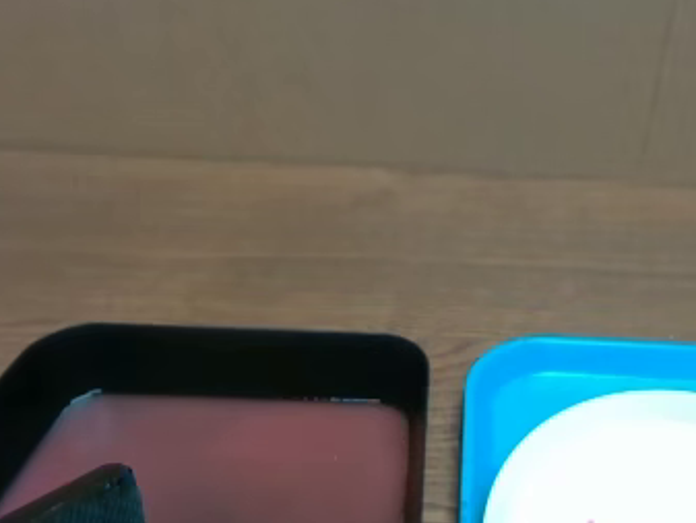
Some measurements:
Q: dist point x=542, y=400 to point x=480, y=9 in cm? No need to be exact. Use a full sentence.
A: In the real scene, point x=542, y=400 and point x=480, y=9 are separated by 35cm, point to point.
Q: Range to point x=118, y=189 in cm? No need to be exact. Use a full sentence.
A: In camera coordinates, point x=118, y=189 has a depth of 60cm.
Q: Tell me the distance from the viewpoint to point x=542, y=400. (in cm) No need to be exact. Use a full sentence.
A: Relative to the camera, point x=542, y=400 sits at a depth of 34cm.
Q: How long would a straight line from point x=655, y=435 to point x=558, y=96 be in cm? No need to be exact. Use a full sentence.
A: The direct distance between point x=655, y=435 and point x=558, y=96 works out to 36cm.
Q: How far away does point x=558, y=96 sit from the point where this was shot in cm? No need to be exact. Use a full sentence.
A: The camera sees point x=558, y=96 at a depth of 57cm.
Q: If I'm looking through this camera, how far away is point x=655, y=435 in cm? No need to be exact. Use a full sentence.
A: The scene depth at point x=655, y=435 is 30cm.
